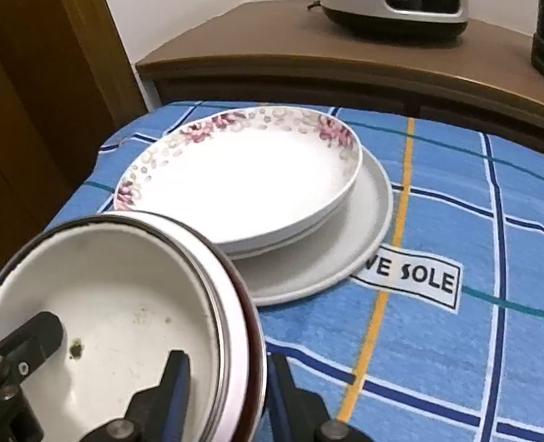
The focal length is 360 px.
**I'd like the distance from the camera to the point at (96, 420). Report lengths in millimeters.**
About 122mm.

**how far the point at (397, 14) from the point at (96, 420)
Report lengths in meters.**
About 0.462m.

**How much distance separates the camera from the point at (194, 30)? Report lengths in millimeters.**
About 539mm.

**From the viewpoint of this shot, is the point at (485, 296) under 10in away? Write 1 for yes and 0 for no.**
1

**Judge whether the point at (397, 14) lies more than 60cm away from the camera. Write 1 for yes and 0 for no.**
0

